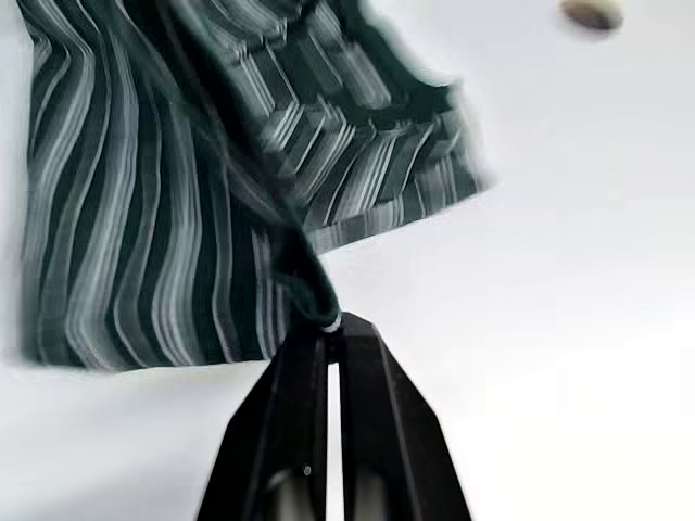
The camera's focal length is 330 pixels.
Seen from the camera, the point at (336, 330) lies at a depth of 8.2 cm.
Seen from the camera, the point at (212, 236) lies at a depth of 19.1 cm.
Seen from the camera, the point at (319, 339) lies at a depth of 7.9 cm.
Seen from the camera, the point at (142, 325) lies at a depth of 18.0 cm.
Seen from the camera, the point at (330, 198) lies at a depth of 20.9 cm.
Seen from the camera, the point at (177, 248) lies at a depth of 18.9 cm.
